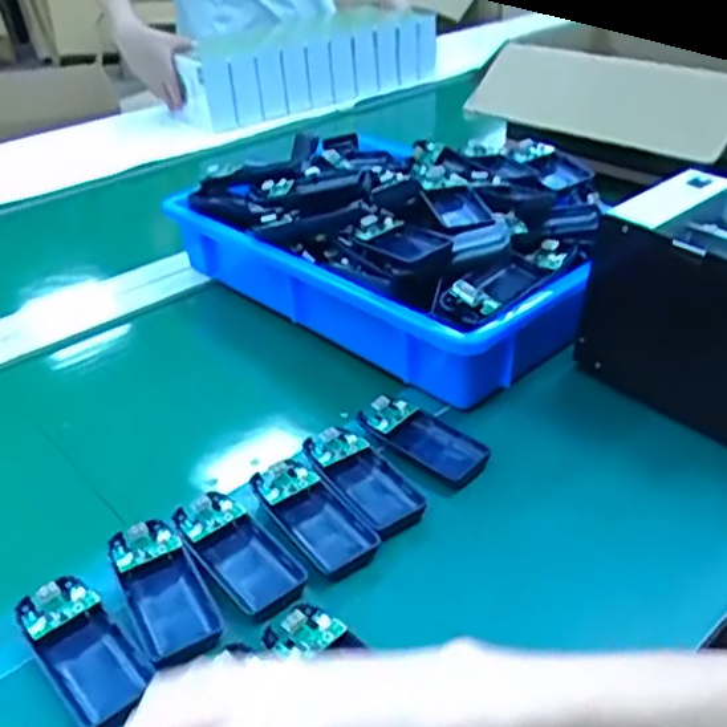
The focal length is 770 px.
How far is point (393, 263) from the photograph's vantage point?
0.65m

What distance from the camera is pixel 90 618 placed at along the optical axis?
458mm

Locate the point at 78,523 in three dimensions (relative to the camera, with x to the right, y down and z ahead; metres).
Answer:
(-0.219, 0.123, 0.596)

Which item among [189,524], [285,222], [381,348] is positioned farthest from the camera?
[285,222]

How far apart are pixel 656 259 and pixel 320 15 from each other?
1.16 m

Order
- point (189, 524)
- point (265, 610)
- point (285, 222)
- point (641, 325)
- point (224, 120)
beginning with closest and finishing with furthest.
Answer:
1. point (265, 610)
2. point (189, 524)
3. point (641, 325)
4. point (285, 222)
5. point (224, 120)

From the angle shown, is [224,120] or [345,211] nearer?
[345,211]

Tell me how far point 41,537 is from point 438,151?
55.4cm

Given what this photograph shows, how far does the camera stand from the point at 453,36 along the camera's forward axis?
199.9 cm

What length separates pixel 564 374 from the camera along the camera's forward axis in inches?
25.46

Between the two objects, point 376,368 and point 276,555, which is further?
point 376,368

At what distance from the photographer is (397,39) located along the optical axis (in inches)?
54.95

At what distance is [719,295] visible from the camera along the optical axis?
0.53 meters

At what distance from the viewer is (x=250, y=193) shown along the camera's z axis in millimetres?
800

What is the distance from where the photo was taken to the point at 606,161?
3.246 ft

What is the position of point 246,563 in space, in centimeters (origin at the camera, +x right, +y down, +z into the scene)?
(-7.5, 12.7, 49.2)

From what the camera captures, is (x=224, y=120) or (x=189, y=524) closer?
(x=189, y=524)

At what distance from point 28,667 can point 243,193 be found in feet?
1.71

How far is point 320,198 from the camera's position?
74.6cm

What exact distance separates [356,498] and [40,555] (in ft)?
0.84

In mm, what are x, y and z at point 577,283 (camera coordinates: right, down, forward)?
(175, -65, 630)

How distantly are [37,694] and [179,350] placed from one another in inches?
15.89

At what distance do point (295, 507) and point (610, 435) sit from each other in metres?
0.27
